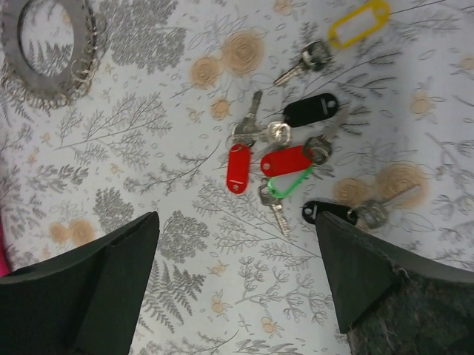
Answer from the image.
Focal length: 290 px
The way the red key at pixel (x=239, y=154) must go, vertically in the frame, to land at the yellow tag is up.
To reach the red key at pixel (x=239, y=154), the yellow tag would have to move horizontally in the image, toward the left.
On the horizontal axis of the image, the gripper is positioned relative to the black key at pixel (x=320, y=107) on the left.
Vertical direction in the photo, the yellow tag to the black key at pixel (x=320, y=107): down.
